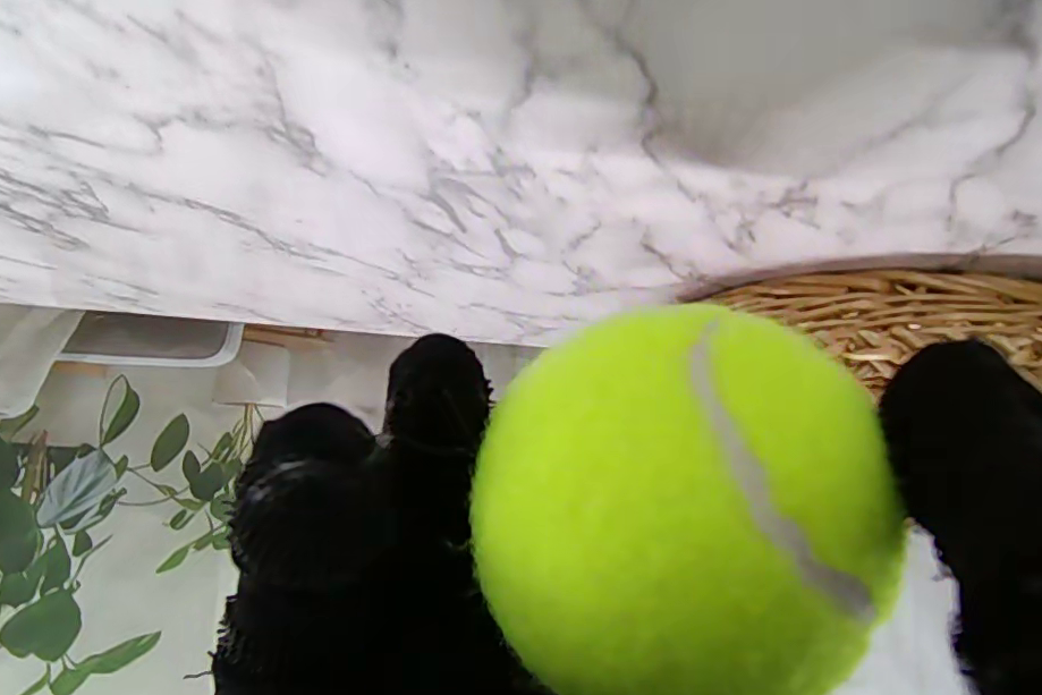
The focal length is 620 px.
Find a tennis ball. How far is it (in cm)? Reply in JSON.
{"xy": [692, 519], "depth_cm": 7.6}
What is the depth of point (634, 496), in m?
0.077
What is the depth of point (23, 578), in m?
0.591
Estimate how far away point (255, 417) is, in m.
0.641
